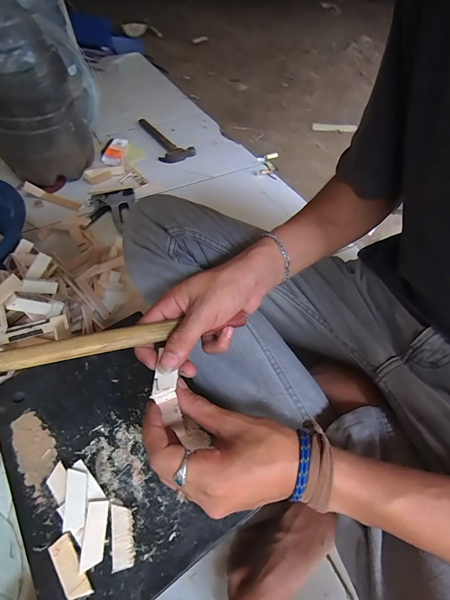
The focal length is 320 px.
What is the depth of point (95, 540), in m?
0.284
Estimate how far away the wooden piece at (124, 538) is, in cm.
28.9
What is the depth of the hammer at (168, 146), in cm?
100.6
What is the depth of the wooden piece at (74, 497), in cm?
30.1
